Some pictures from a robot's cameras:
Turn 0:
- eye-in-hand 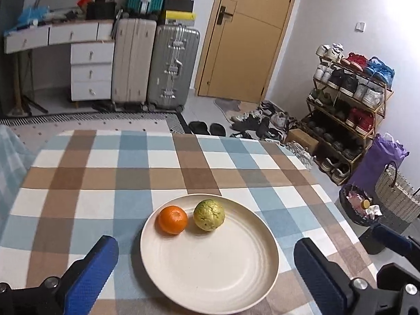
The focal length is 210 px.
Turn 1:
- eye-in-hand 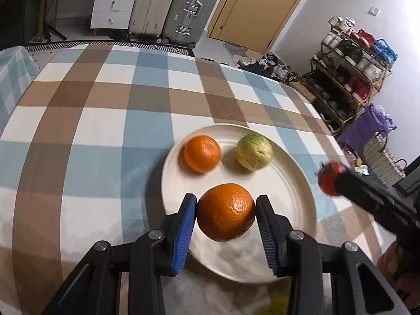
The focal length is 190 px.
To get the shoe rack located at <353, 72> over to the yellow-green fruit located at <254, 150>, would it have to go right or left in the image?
Left.

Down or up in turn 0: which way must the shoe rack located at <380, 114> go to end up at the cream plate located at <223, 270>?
Down.

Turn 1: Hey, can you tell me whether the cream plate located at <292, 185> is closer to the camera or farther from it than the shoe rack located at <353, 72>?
Closer.

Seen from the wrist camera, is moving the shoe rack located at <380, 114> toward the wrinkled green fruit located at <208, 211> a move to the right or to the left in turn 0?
Left.

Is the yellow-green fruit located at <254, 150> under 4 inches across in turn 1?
Yes.

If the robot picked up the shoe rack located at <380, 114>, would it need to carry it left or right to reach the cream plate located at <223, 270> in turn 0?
Left.

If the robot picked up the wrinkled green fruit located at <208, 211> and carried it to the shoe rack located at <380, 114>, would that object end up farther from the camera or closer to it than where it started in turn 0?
Farther.

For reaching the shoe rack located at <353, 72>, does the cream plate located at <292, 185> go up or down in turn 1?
Up.

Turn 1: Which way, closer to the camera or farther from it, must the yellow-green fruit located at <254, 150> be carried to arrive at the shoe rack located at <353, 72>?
Farther.

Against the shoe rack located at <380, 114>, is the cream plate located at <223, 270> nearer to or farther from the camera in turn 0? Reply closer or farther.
Closer.

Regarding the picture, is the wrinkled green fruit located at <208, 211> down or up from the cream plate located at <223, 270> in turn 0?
Up.

